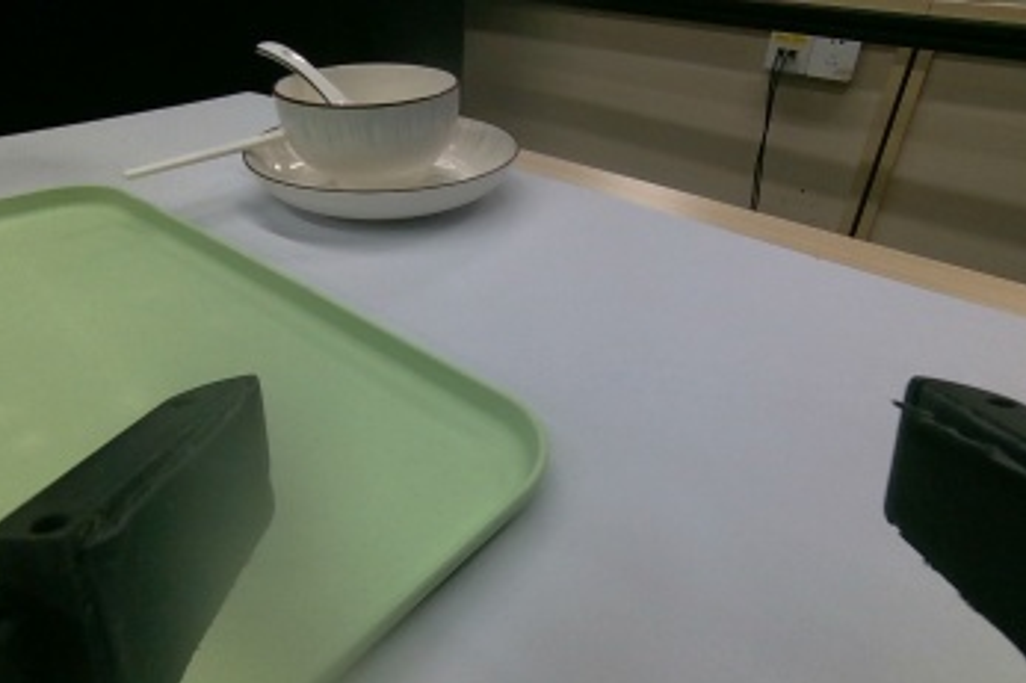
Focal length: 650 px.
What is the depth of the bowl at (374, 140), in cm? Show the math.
Physical span ≈ 10.0 cm
Opposite edges: (282, 122), (453, 122)
Span in pixels = 453 − 282 = 171 px
Depth = focal length × physical span / span in pixels = 650 × 10.0 / 171 = 38.0 cm
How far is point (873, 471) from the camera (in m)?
0.232
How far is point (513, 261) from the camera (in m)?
0.361
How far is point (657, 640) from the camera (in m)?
0.176
